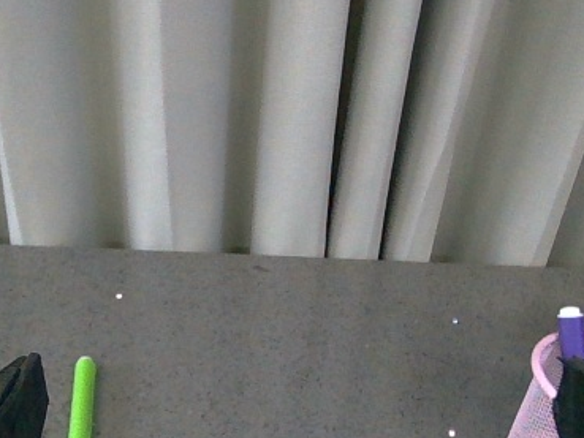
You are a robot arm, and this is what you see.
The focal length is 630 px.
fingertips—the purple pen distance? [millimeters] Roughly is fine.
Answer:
352 mm
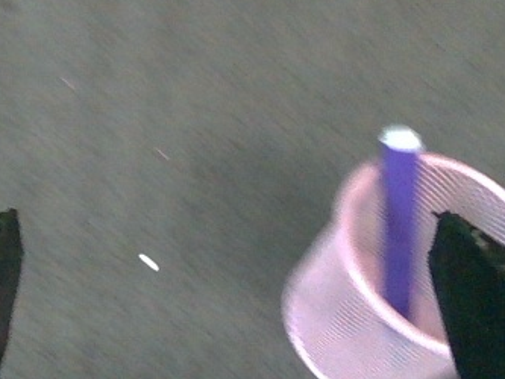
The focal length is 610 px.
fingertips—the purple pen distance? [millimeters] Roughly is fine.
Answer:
174 mm
